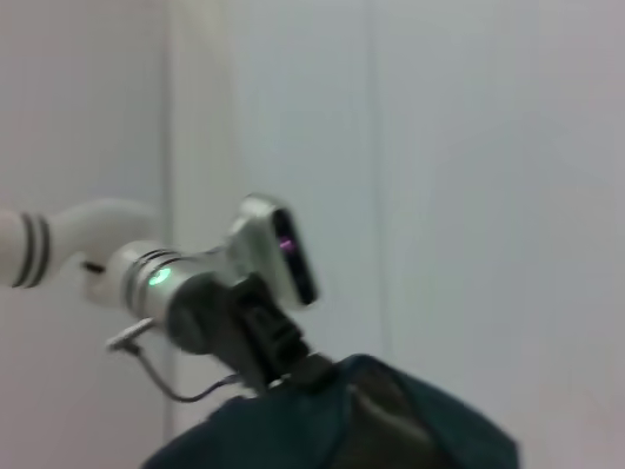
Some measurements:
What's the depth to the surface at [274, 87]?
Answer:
101.4 cm
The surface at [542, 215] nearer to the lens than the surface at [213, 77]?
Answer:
yes
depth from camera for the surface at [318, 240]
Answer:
92.6 cm
